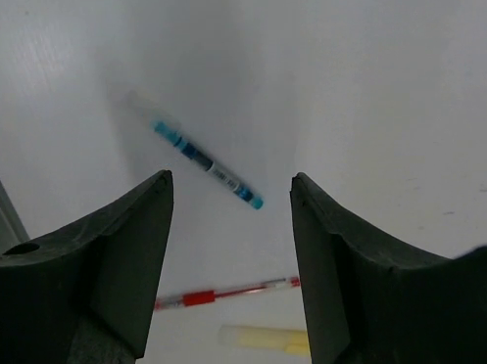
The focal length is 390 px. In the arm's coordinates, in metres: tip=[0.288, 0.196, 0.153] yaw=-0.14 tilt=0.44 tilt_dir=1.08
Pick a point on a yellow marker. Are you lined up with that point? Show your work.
Yellow marker: pixel (262, 340)
Where the gripper would land: (208, 75)
Offset right in the picture ~ 0.045 m
Offset up in the picture ~ -0.303 m
Picture right, in the arm's axes = (cos(yaw), sin(yaw)) = (cos(-0.14), sin(-0.14)) = (0.990, -0.140)
Picture up, in the arm's axes = (-sin(yaw), cos(yaw)) = (0.140, 0.990)
Move = offset right * picture right + offset up * picture up = 0.045 * (0.990, -0.140) + (-0.303) * (0.140, 0.990) = (0.002, -0.306) m
New position = tip + move = (0.288, 0.196) + (0.002, -0.306) = (0.290, -0.110) m
Length of the move = sqrt(0.002**2 + (-0.306)**2) = 0.306 m
Lined up (within 0.02 m)? 0.306 >= 0.02, so no
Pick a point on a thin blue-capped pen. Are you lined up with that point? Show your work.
Thin blue-capped pen: pixel (208, 164)
Where the gripper would land: (208, 75)
Offset right in the picture ~ -0.003 m
Offset up in the picture ~ -0.070 m
Picture right, in the arm's axes = (cos(yaw), sin(yaw)) = (cos(-0.14), sin(-0.14)) = (0.990, -0.140)
Picture up, in the arm's axes = (-sin(yaw), cos(yaw)) = (0.140, 0.990)
Move = offset right * picture right + offset up * picture up = -0.003 * (0.990, -0.140) + (-0.070) * (0.140, 0.990) = (-0.013, -0.069) m
New position = tip + move = (0.288, 0.196) + (-0.013, -0.069) = (0.275, 0.127) m
Length of the move = sqrt((-0.013)**2 + (-0.069)**2) = 0.070 m
Lined up (within 0.02 m)? 0.070 >= 0.02, so no
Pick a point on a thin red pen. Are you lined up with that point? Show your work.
Thin red pen: pixel (222, 294)
Where the gripper would land: (208, 75)
Offset right in the picture ~ 0.005 m
Offset up in the picture ~ -0.229 m
Picture right, in the arm's axes = (cos(yaw), sin(yaw)) = (cos(-0.14), sin(-0.14)) = (0.990, -0.140)
Picture up, in the arm's axes = (-sin(yaw), cos(yaw)) = (0.140, 0.990)
Move = offset right * picture right + offset up * picture up = 0.005 * (0.990, -0.140) + (-0.229) * (0.140, 0.990) = (-0.027, -0.227) m
New position = tip + move = (0.288, 0.196) + (-0.027, -0.227) = (0.261, -0.031) m
Length of the move = sqrt((-0.027)**2 + (-0.227)**2) = 0.229 m
Lined up (within 0.02 m)? 0.229 >= 0.02, so no
